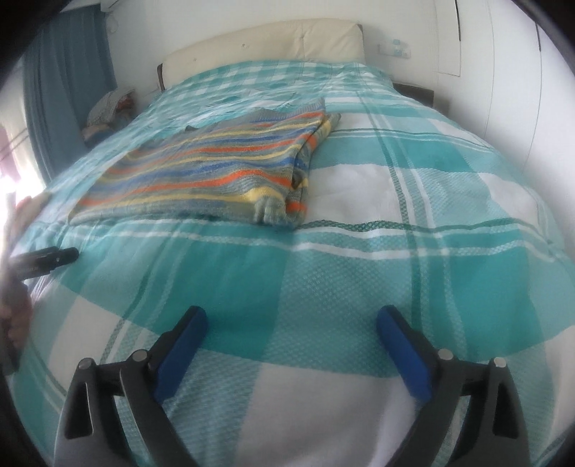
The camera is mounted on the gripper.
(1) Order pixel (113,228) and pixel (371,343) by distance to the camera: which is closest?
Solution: Pixel (371,343)
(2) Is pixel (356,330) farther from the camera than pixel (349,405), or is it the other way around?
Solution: Pixel (356,330)
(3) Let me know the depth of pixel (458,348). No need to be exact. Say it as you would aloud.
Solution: Seven centimetres
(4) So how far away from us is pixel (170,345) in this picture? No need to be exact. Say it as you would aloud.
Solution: Seven centimetres
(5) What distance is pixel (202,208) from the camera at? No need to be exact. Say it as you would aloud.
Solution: Sixteen centimetres
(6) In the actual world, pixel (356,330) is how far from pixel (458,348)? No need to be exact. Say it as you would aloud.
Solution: Five centimetres
